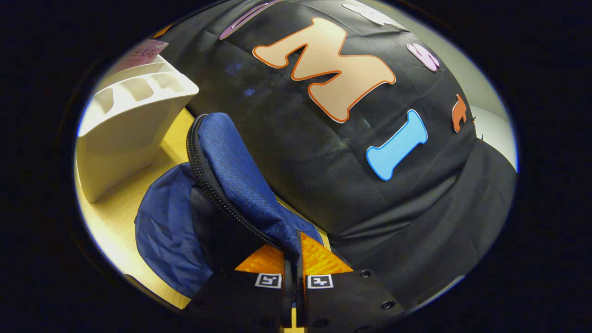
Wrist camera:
So how far is the surface at [367, 87] from the surface at [333, 217]? Measure in inches.

~20.6 inches

How far is the surface at [398, 150] to the surface at [272, 124]? Measure in inches.

~16.5 inches

What's the distance to the surface at [272, 124] from the camera position? Measure in inches.

~15.8 inches

Tell me how far it is between the surface at [374, 90] and the surface at [255, 144]. Measure in inches.

~16.1 inches

